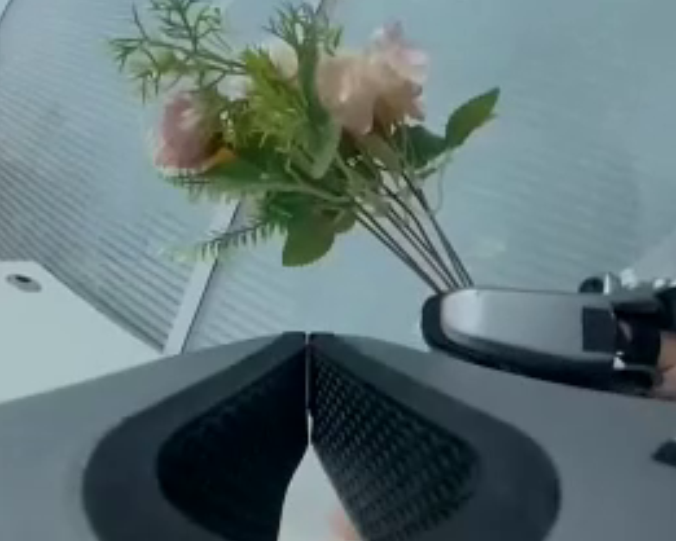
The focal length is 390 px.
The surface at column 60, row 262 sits 30 in from the camera.
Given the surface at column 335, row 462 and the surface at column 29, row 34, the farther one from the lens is the surface at column 29, row 34.
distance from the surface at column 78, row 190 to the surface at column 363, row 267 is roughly 25 in
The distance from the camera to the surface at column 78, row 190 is 29 in.
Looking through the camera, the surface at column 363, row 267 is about 24 in away.
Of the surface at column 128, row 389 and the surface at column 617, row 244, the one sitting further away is the surface at column 617, row 244.
